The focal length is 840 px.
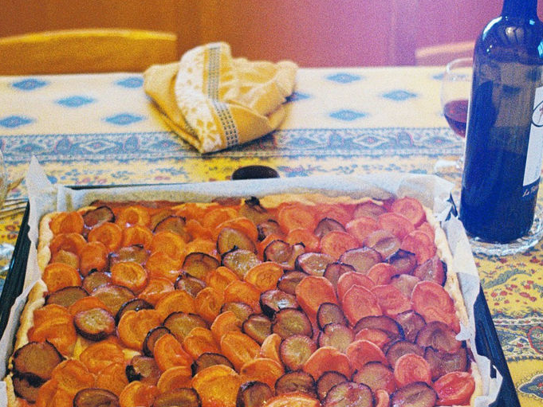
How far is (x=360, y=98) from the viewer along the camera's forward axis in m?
1.55

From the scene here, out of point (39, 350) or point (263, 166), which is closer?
point (39, 350)

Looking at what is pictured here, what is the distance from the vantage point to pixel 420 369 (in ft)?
2.82

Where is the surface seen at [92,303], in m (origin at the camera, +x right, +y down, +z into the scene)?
(-0.20, 0.11, 0.95)

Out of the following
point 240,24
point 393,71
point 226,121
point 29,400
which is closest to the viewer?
point 29,400

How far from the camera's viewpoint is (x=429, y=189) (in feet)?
3.76

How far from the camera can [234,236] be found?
1072 millimetres

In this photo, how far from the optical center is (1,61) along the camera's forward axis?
1.85 metres

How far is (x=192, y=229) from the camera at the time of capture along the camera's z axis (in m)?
1.09

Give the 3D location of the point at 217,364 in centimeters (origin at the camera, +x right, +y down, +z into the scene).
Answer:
(-6, 17, 87)

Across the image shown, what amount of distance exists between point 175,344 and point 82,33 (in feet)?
3.85

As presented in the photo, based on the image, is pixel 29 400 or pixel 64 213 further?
pixel 64 213

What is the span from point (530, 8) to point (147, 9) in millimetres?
2397

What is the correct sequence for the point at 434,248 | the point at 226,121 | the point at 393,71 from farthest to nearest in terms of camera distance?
the point at 393,71
the point at 226,121
the point at 434,248

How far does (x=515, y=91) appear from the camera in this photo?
1006 millimetres

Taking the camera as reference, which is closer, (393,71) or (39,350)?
(39,350)

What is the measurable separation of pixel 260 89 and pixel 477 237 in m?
0.50

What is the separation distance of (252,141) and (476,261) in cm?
47

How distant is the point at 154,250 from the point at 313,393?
32 cm

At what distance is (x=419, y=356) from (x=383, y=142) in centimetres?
59

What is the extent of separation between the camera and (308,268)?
3.35 ft

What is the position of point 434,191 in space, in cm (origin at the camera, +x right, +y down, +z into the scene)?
(22, -2, 114)

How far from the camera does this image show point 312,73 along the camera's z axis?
1651 mm
